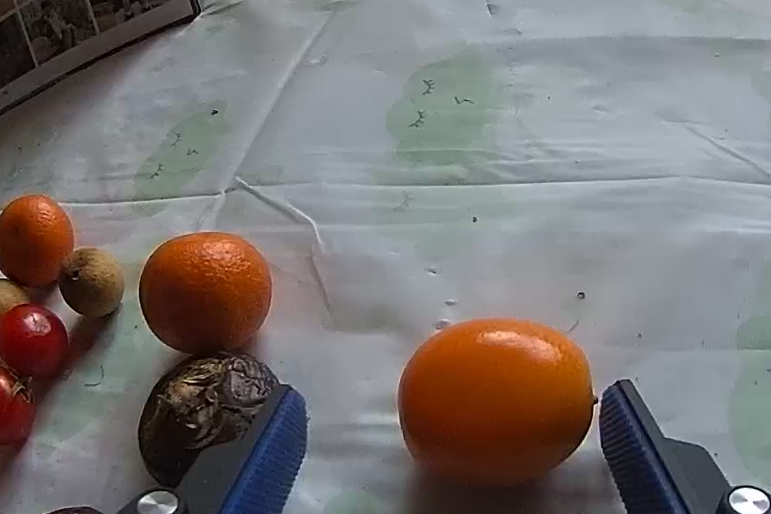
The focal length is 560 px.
If the small orange at (495, 400) is going to bump into the dark wrinkled fruit at (208, 400) by moving sideways, it has to move which way in the picture, right or left?
Answer: left
If the aim is to nudge the small orange at (495, 400) so it ends up nearer the dark wrinkled fruit at (208, 400), should the gripper contact the small orange at (495, 400) on its right or left side from the camera's perspective?
Answer: right
